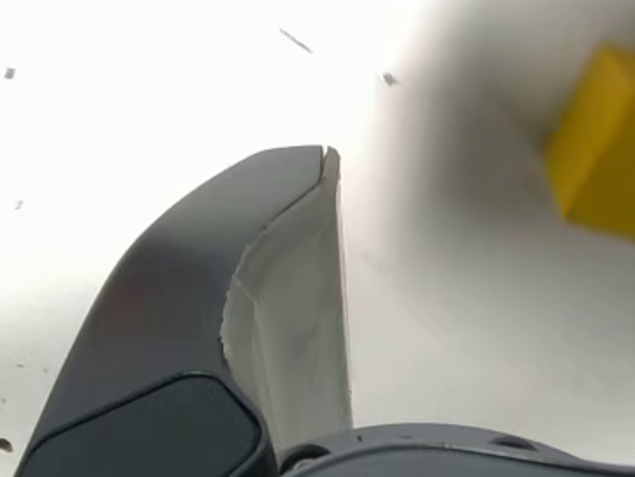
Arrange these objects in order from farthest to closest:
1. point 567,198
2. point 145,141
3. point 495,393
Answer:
point 495,393
point 145,141
point 567,198

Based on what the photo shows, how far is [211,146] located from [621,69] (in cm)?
12.9

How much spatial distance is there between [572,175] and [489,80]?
0.040m

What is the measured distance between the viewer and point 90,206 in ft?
0.826

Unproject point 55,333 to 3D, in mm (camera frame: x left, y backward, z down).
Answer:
(110, -292, 40)

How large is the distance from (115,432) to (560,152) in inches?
6.70

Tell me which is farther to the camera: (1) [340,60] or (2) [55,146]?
(2) [55,146]

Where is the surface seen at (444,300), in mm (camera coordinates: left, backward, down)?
(-48, -258, 23)

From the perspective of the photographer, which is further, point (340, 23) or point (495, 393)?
point (495, 393)

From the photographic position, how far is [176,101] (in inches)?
8.81

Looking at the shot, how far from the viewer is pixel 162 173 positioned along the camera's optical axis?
0.240 meters

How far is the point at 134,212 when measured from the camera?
0.824 ft

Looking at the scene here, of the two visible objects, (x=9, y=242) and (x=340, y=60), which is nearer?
(x=340, y=60)

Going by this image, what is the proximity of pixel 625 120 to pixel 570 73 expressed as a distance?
40 mm

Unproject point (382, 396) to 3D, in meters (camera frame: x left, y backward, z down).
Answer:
(-0.028, -0.291, 0.067)

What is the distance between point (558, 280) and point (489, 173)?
0.171ft

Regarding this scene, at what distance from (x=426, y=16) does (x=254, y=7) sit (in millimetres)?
51

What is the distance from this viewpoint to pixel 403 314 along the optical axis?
0.868ft

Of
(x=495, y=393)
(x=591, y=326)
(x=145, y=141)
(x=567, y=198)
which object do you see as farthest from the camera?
(x=495, y=393)

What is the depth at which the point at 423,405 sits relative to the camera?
0.292 metres

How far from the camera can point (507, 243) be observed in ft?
0.789

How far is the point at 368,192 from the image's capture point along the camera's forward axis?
9.25 inches

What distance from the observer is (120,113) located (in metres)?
0.229
